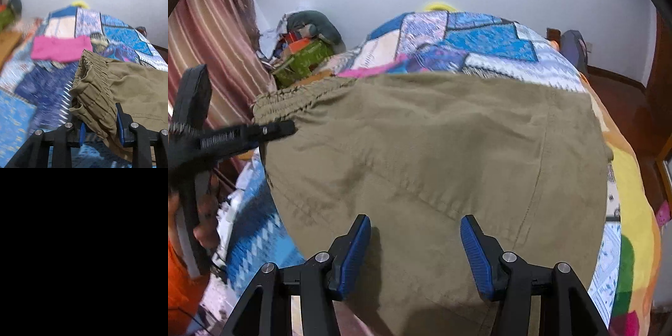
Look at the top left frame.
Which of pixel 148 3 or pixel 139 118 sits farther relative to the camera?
pixel 148 3

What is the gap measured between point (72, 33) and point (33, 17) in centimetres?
116.6

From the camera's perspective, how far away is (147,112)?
0.15 metres

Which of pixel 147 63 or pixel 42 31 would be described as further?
pixel 42 31

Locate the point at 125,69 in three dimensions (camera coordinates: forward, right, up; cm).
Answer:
(21.5, 9.2, 3.4)

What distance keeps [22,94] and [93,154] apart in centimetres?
22.3

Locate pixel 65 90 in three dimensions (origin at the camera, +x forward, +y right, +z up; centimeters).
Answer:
(20.7, -3.8, -1.3)

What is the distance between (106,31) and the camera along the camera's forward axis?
0.51 m

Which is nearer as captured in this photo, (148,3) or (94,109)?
(94,109)

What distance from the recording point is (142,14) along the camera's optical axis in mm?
1123

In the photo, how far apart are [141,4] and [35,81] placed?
1.68 metres

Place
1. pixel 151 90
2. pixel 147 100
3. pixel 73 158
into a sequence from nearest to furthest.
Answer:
pixel 73 158
pixel 147 100
pixel 151 90

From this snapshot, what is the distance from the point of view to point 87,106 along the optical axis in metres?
0.09

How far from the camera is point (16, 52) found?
33.8 cm

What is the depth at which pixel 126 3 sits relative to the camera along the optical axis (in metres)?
1.02

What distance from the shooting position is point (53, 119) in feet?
0.56

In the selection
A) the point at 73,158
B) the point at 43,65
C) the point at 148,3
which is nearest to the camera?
the point at 73,158

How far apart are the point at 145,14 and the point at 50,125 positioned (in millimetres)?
1823

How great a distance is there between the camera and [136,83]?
0.18 m

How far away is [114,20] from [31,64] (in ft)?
1.97

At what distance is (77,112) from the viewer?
85 millimetres

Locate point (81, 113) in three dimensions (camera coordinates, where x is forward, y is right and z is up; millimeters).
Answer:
(85, -3, -25)

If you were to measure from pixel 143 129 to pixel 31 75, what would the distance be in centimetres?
30.1
